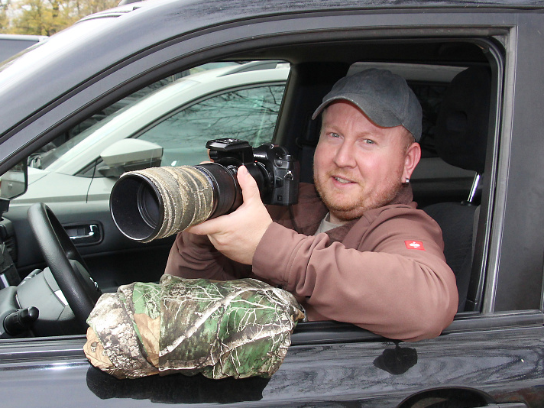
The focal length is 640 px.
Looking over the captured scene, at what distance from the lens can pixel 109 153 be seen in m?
3.22

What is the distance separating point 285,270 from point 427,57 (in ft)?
3.96

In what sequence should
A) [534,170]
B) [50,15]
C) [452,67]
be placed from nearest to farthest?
[534,170] → [452,67] → [50,15]

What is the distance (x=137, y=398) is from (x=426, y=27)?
859 mm

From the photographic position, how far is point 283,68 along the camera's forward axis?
11.7 ft

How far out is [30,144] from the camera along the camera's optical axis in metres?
1.06

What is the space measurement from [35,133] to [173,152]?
2507mm

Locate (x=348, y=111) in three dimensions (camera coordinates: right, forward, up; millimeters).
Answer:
(198, 1684, 239)

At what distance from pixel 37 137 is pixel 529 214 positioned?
0.91m

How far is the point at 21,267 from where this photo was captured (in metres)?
2.46

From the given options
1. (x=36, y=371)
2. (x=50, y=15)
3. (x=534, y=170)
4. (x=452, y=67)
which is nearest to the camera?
(x=36, y=371)

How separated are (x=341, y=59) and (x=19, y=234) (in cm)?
144

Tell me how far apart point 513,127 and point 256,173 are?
0.50 metres

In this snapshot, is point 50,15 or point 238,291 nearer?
point 238,291

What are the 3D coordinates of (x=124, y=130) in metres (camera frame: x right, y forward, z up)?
(-0.81, 3.46, 0.40)

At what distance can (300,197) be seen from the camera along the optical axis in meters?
1.96

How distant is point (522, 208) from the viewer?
1246mm

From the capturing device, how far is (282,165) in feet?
4.28

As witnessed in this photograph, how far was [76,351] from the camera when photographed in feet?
3.49

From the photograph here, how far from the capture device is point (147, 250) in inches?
111

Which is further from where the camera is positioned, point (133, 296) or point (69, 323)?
point (69, 323)

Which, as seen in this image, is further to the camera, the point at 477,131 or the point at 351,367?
the point at 477,131

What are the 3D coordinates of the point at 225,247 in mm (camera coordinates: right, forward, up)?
(-87, 1197, -82)
